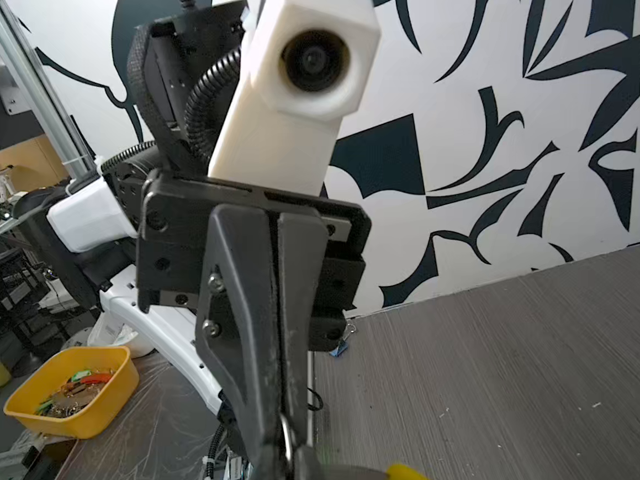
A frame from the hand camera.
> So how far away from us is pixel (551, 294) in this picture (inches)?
About 24.0 in.
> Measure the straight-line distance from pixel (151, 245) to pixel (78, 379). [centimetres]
About 78.5 cm.
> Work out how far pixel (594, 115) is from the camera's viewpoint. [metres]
About 0.626 m.
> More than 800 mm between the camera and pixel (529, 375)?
No.
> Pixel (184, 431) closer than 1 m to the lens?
Yes.
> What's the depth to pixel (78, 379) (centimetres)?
About 73.5 cm.
